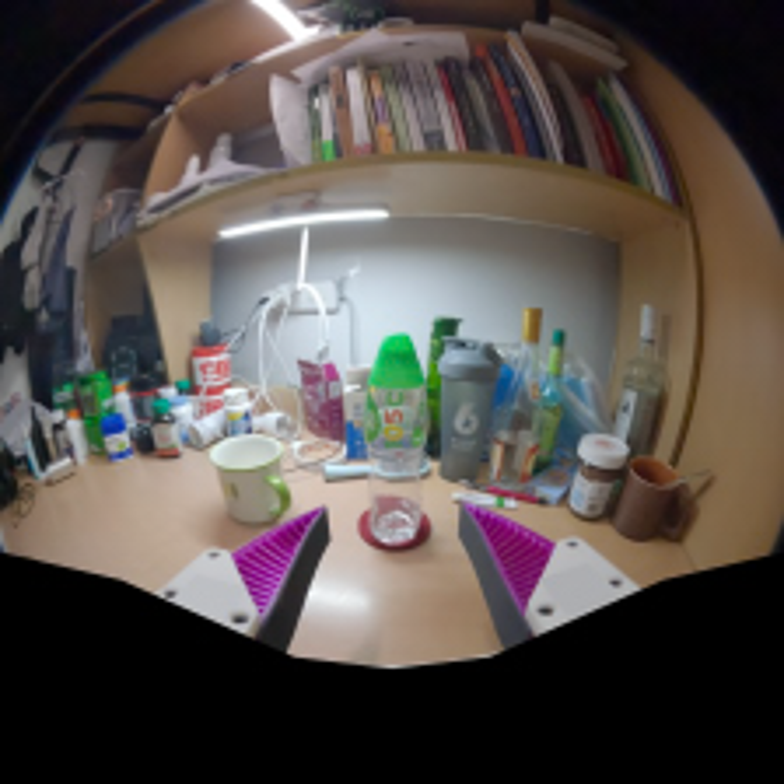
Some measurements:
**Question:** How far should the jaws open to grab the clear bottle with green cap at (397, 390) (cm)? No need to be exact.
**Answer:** about 6cm

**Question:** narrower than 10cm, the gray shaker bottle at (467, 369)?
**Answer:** yes

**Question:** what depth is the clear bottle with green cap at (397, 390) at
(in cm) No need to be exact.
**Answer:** about 28cm

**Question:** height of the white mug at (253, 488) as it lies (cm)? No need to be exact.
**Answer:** about 9cm

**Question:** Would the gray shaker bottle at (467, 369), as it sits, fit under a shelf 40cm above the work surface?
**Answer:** yes

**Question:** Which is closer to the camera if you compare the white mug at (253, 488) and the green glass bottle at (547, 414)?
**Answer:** the white mug

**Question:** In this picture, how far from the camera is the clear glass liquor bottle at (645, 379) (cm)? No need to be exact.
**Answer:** about 35cm

